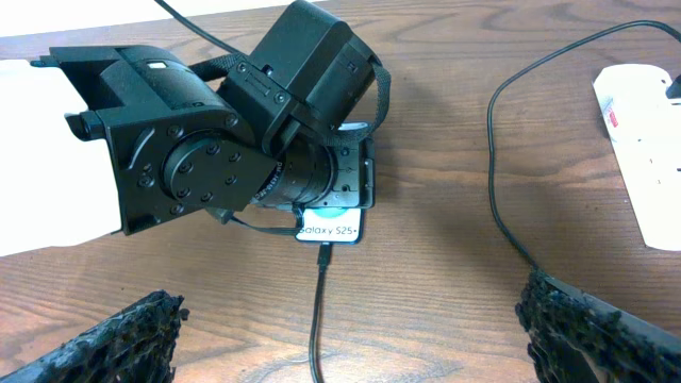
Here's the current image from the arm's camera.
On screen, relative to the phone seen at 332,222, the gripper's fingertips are lower.
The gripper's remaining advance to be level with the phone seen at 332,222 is 25.8 cm.
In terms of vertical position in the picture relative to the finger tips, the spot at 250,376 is further down.
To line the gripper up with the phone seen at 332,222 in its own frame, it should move 0.7 cm to the left and 11.9 cm down.
